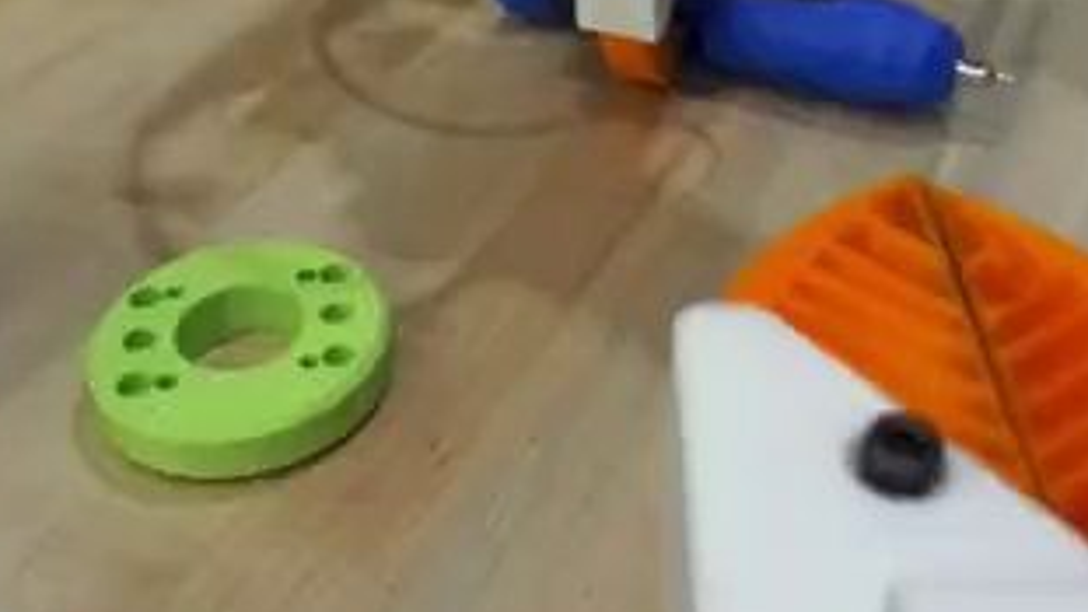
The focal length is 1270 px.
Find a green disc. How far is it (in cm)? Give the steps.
Location: (243, 347)
Endpoints: (85, 361), (390, 361)
Size in pixels = 390 − 85 = 305 px
Physical size ≈ 8.8 cm
Distance = focal length × physical size / size in pixels = 1270 × 8.8 / 305 = 36.6 cm
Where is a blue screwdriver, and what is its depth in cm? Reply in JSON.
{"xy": [809, 40], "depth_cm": 51.0}
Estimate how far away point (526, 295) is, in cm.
42.8
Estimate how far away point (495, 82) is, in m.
0.54
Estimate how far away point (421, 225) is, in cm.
45.8
